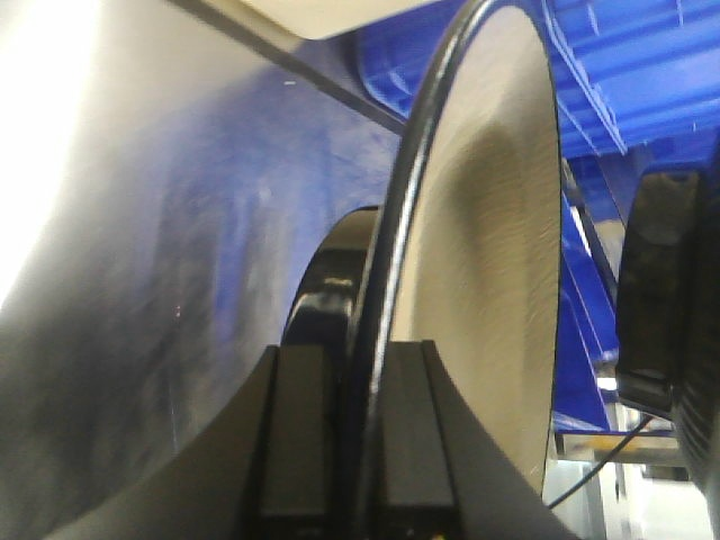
[INFO] depth at the disk at pixel [495, 225]: 0.230 meters
[INFO] range to the spot at pixel [37, 486]: 0.211 meters
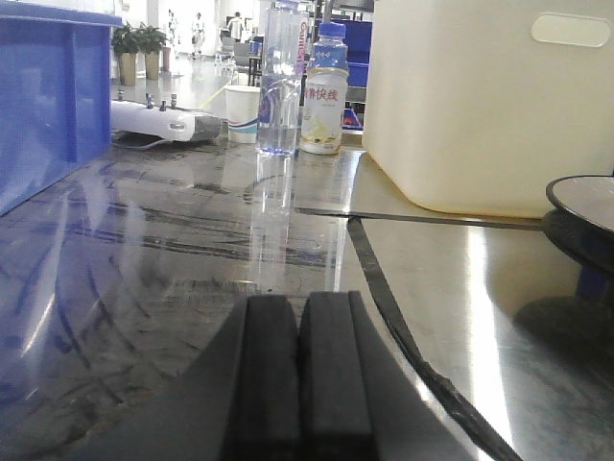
[INFO] depth at the paper cup at pixel [242, 114]: 0.718 meters
[INFO] range to the spot at pixel [394, 183]: 0.587 meters
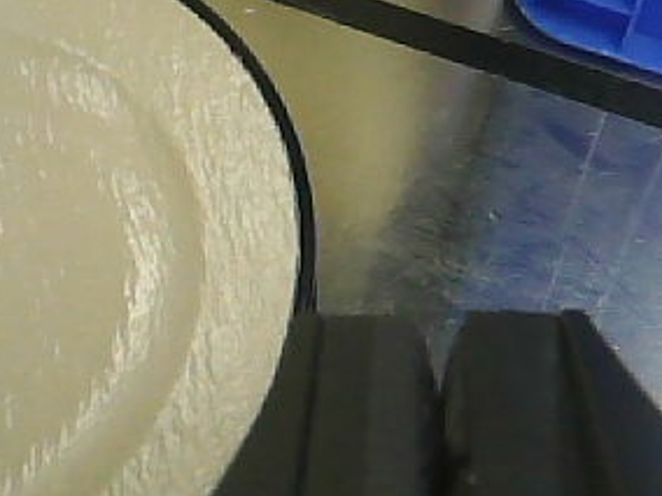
[INFO] depth at the spot at pixel [257, 259]: 0.315 meters
[INFO] range to the spot at pixel [511, 271]: 0.395 meters
